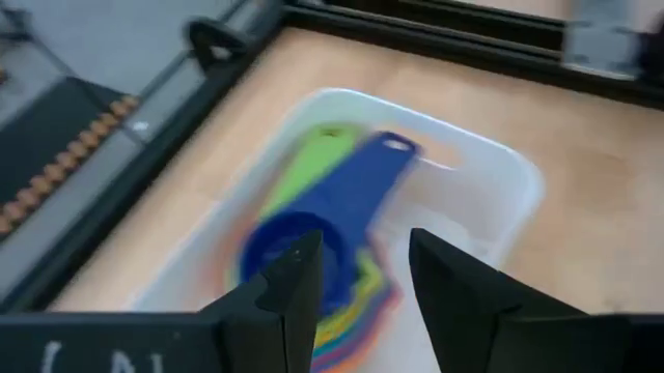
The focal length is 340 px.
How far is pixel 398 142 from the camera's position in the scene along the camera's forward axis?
0.190m

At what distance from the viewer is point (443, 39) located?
0.311 meters

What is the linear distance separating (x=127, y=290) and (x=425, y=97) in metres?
0.276

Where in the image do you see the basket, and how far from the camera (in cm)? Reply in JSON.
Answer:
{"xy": [498, 177], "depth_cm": 17.4}

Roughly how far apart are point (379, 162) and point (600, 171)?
187mm

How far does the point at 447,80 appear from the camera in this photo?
1.007 ft

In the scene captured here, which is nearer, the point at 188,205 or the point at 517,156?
the point at 517,156

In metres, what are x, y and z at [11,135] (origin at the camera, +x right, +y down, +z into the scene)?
(-1.410, -0.239, 1.453)

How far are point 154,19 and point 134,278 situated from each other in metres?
2.146

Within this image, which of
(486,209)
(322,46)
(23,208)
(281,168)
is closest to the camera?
(281,168)

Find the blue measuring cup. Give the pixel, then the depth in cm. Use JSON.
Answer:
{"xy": [342, 197], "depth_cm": 16.5}

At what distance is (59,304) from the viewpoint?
22.1 centimetres

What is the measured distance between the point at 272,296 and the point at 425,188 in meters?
0.178

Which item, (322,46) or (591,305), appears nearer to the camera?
(591,305)

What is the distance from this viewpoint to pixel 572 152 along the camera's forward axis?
25.9 centimetres

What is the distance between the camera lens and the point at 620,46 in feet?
0.920

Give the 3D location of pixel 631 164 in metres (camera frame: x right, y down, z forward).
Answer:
(0.223, -0.019, 0.250)

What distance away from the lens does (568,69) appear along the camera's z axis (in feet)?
0.933

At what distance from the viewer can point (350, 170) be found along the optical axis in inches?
6.93
